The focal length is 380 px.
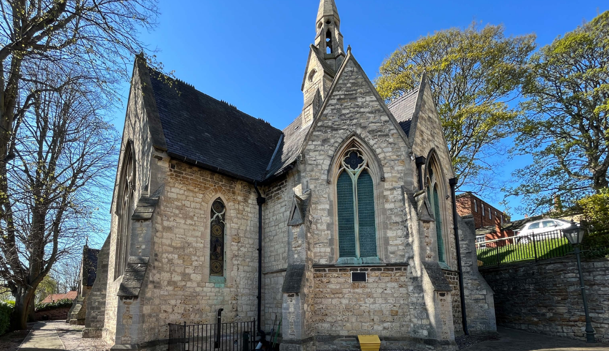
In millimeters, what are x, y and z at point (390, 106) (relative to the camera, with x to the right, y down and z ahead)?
(3558, -2875, 15641)

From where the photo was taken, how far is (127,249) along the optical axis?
12.9m

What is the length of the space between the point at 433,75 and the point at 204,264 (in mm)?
17386

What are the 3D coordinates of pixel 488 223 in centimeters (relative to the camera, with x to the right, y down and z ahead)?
(1873, 484, 3825)

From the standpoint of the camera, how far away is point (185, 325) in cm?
1012

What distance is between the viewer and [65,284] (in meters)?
59.6

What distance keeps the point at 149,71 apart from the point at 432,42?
16153 millimetres

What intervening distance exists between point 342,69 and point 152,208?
24.2ft

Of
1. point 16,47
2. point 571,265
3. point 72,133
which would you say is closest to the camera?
point 16,47

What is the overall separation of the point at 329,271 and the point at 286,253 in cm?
181

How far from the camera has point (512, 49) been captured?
2062cm

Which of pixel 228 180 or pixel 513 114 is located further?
pixel 513 114

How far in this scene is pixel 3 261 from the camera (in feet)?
37.1

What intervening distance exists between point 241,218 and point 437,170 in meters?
7.11

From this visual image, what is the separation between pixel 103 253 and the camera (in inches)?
623

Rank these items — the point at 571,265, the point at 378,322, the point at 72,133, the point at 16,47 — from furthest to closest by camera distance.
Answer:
the point at 72,133 → the point at 571,265 → the point at 378,322 → the point at 16,47

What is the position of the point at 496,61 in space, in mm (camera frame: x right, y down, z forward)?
(10524, -6280, 20672)

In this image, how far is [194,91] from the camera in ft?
53.2

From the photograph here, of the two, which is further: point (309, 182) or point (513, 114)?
point (513, 114)

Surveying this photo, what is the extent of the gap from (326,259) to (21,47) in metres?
9.20

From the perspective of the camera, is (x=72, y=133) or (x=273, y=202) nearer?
(x=273, y=202)

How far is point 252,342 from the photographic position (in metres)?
11.7

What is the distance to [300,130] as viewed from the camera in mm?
16141
